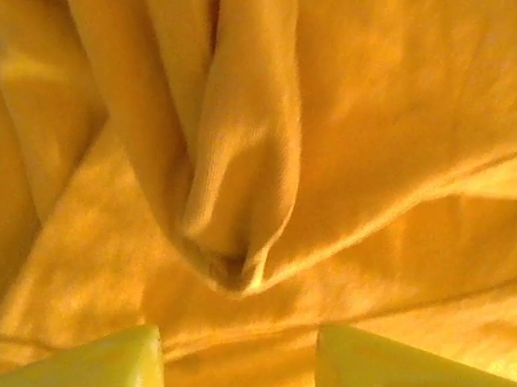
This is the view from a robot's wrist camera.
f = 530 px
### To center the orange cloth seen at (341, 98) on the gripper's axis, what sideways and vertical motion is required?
31 mm right, 20 mm up

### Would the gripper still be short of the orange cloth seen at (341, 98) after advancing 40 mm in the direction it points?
yes

